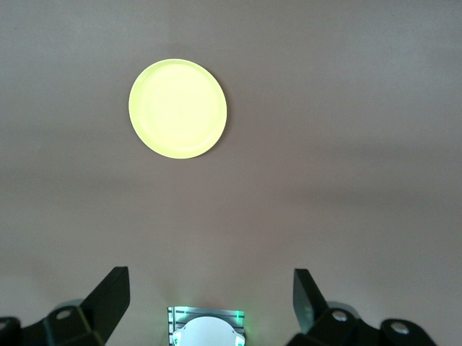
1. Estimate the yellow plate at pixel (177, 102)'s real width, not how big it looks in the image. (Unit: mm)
186mm
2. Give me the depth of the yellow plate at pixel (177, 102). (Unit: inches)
21.1in
